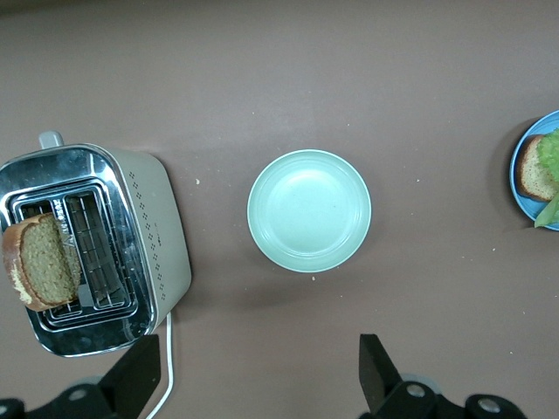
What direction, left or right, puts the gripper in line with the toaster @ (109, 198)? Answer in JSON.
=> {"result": "left"}
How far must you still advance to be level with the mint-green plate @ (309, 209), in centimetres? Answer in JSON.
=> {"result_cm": 39.9}
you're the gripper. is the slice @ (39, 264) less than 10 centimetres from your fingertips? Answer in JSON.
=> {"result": false}
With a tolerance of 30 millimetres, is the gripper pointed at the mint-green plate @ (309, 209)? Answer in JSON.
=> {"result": false}
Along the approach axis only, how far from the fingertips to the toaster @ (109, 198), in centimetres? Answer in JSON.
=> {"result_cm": 22.1}
